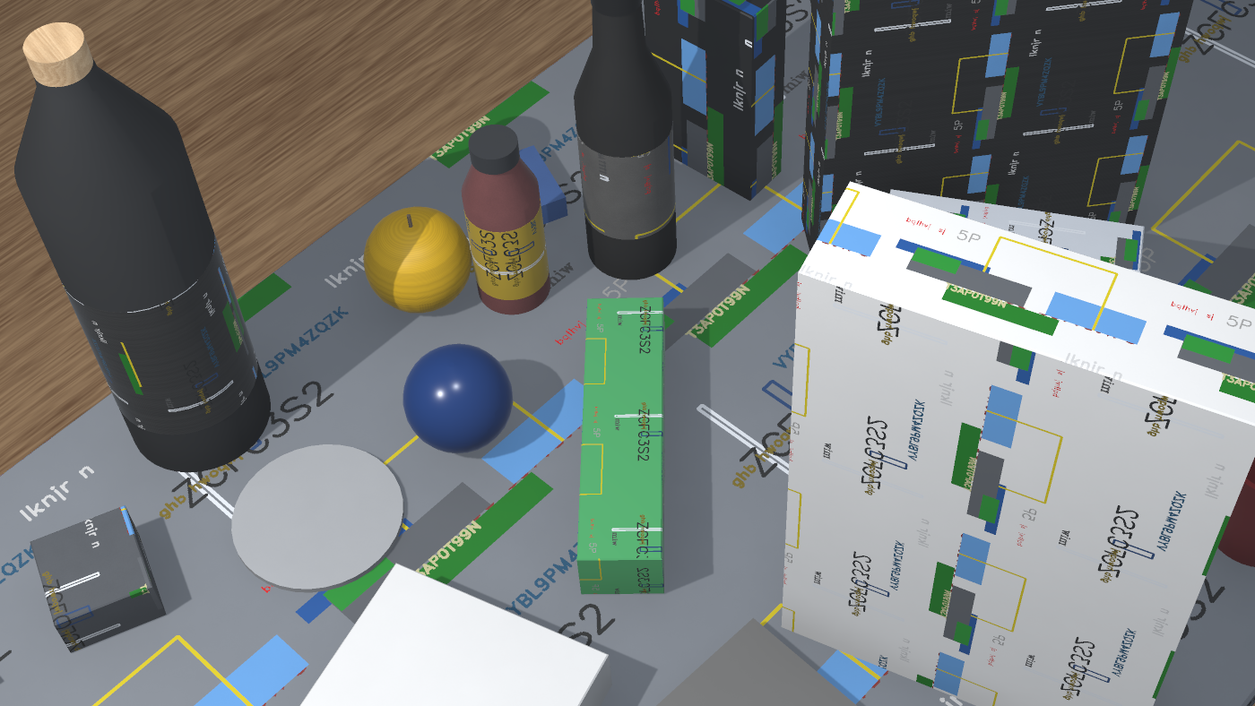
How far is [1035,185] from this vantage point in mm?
1114

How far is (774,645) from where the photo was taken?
0.983 metres

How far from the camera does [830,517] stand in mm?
891

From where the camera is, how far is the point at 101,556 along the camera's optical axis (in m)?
1.011

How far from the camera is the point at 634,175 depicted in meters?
1.089

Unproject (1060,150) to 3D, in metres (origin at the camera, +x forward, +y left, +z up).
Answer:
(1.091, -0.269, 0.126)

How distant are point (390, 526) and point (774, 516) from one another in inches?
9.03

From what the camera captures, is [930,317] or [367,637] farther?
[367,637]

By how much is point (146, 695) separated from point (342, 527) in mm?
147

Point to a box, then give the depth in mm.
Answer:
[97, 579], 1002 mm

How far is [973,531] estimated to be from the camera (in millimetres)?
842

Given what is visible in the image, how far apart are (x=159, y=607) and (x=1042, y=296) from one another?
549 millimetres

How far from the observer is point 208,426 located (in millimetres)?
1055

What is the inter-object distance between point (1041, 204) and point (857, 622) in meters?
0.329

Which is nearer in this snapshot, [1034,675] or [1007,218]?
[1034,675]

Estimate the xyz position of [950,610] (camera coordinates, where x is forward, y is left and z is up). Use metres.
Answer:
(0.903, -0.166, -0.132)

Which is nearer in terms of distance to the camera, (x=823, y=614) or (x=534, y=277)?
(x=823, y=614)

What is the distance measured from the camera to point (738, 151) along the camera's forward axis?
3.862 feet

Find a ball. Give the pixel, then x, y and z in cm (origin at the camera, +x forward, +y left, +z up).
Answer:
(457,398), at (103.7, 10.0, -2.7)
